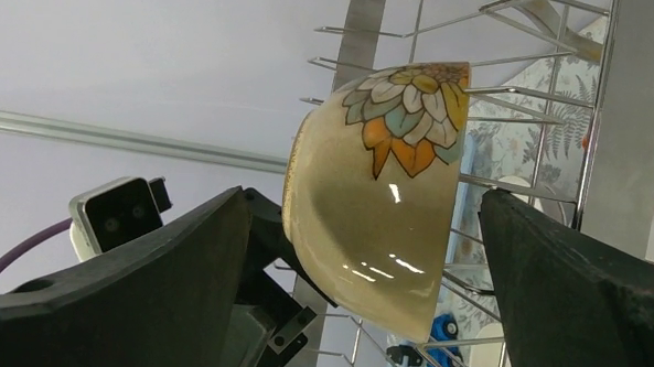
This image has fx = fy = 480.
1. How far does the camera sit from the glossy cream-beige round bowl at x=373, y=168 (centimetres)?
About 14.6 cm.
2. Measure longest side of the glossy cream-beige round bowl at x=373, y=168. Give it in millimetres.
About 81 mm.
